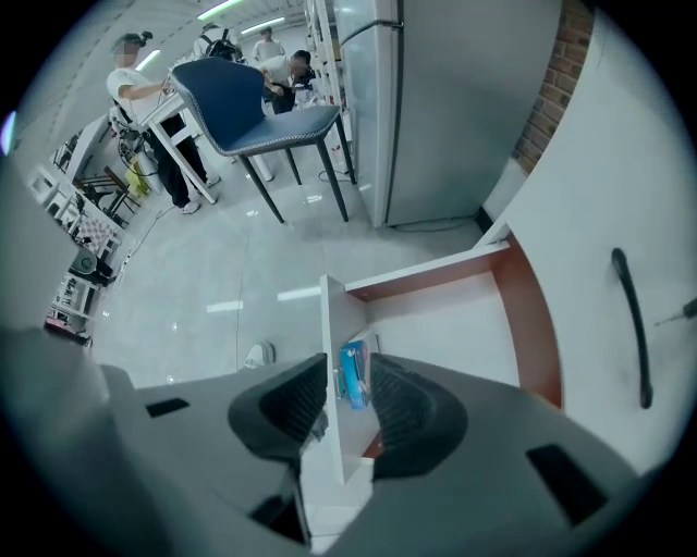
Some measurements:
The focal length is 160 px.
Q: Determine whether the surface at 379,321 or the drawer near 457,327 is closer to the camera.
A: the drawer near 457,327
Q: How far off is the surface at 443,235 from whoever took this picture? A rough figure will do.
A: approx. 67 cm
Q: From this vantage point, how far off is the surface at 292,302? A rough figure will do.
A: approx. 62 cm
